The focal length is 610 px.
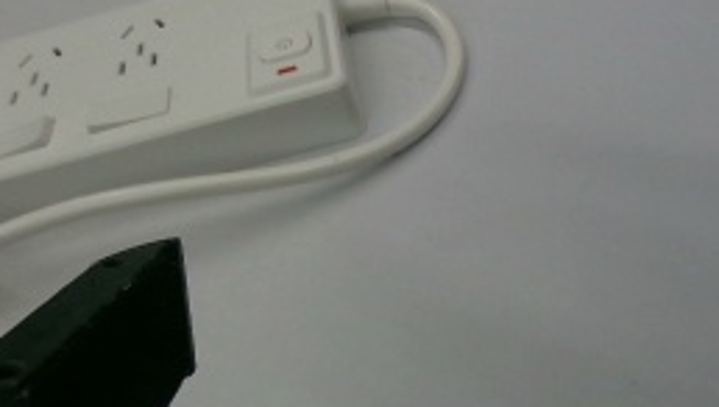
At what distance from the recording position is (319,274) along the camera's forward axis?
0.610 ft

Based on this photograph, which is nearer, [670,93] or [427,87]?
[670,93]

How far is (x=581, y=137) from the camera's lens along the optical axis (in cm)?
19.2

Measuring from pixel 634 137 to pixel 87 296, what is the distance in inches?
6.56

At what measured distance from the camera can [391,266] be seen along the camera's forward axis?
0.181 metres

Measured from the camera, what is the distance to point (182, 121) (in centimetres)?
20.8

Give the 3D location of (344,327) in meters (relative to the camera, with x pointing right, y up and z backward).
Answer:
(-0.004, -0.035, -0.173)

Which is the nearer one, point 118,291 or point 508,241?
point 118,291

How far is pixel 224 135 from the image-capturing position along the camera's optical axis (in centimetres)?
21.0

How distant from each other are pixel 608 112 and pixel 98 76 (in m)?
0.185

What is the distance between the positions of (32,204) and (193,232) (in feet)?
0.204

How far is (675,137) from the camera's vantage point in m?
0.183

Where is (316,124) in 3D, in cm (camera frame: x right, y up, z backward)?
(-1.4, 2.7, -21.1)

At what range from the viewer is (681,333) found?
0.482 feet

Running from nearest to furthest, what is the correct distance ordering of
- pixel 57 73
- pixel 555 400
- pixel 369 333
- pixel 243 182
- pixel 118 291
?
pixel 118 291 → pixel 555 400 → pixel 369 333 → pixel 243 182 → pixel 57 73

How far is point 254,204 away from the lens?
210 millimetres

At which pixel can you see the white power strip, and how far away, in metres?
(79, 96), 0.231 metres

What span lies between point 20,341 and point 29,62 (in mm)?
219
